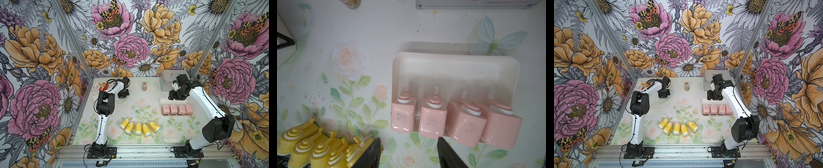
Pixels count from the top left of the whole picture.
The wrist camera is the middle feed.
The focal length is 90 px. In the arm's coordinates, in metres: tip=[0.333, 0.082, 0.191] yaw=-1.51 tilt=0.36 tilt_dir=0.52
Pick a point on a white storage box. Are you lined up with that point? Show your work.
White storage box: pixel (451, 69)
Spot straight below the gripper: (420, 96)
Offset right in the image ≈ 0.082 m
Offset up in the image ≈ 0.072 m
Image right, in the arm's axes = (cos(yaw), sin(yaw)) = (cos(-1.51), sin(-1.51)) = (0.061, -0.998)
Image up, in the arm's axes = (-sin(yaw), cos(yaw)) = (0.998, 0.061)
Move = offset right × image right + offset up × image up = 0.082 × (0.061, -0.998) + 0.072 × (0.998, 0.061) = (0.077, -0.077) m
New position = tip + move = (0.333, 0.082) + (0.077, -0.077) = (0.410, 0.005) m
Length of the move = √(0.077² + (-0.077)²) = 0.109 m
Lined up (within 0.02 m)? 0.109 ≥ 0.02, so no
